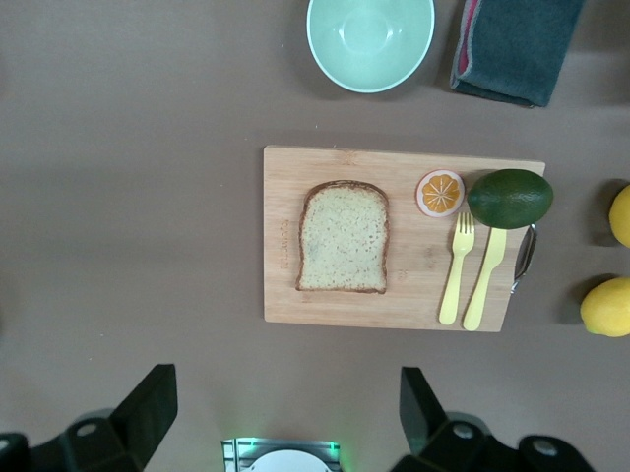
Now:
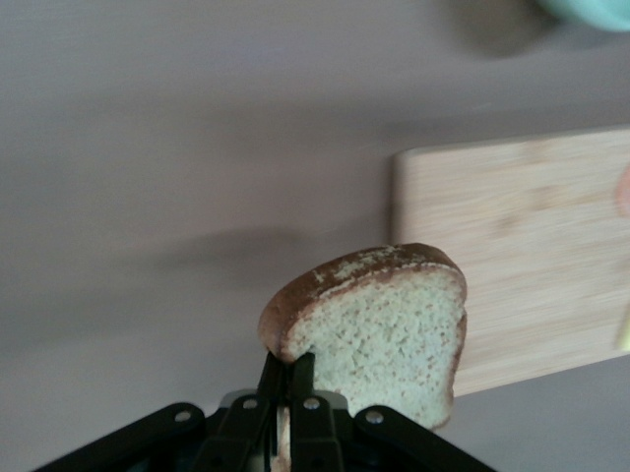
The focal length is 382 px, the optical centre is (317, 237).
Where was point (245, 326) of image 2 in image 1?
[171, 235]
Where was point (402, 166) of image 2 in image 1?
[263, 153]
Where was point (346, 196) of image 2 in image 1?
[232, 166]
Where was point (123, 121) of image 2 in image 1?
[118, 107]
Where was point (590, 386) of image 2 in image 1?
[428, 355]
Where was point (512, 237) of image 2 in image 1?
[336, 211]
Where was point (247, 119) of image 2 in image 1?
[179, 115]
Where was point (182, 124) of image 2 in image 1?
[146, 113]
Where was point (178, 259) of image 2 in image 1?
[138, 185]
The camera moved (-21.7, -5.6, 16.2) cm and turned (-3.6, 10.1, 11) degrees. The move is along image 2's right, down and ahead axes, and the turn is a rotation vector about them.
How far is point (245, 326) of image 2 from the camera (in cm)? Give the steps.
Same point in image 1: (171, 235)
Lens distortion: small
Without the rotation = (171, 235) rotated by (3.6, -10.1, -11) degrees = (88, 247)
Shift in x = 88 - 245 = -157 px
Pixels from centre = 88 - 317 = -229 px
Depth = (focal length × move right - pixels from centre × move ahead) / shift = (382 × (-21.7) - (-229) × 16.2) / (-157) = (-8289.4 - (-3709.8)) / (-157) = -4579.6 / (-157) = 29.2 cm
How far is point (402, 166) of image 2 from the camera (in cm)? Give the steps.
Same point in image 1: (263, 153)
Lens distortion: small
Without the rotation = (263, 153) rotated by (3.6, -10.1, -11) degrees = (172, 142)
Shift in x = 172 - 402 = -230 px
Pixels from centre = 172 - 317 = -145 px
Depth = (focal length × move right - pixels from centre × move ahead) / shift = (382 × (-21.7) - (-145) × 16.2) / (-230) = (-8289.4 - (-2349)) / (-230) = -5940.4 / (-230) = 25.8 cm
